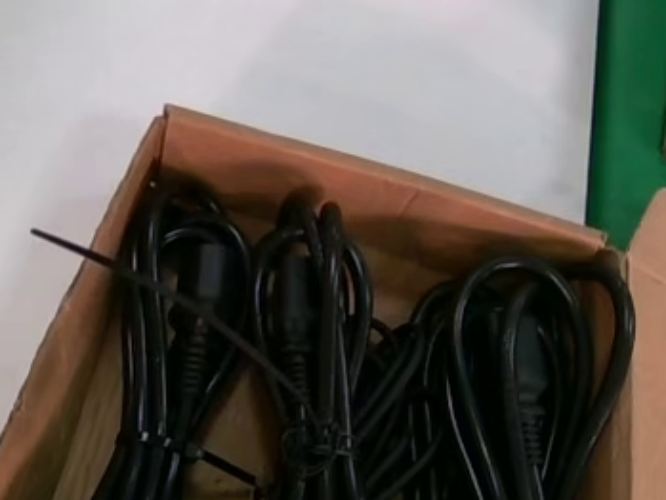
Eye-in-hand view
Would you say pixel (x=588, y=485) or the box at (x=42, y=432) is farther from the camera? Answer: pixel (x=588, y=485)
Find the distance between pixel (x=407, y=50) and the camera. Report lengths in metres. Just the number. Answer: 0.400
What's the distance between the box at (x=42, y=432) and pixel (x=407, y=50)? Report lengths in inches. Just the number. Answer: 10.6
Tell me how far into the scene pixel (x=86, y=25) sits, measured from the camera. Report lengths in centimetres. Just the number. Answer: 35.0
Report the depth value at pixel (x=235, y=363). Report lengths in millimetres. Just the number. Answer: 274
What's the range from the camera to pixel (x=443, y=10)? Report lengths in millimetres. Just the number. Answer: 418
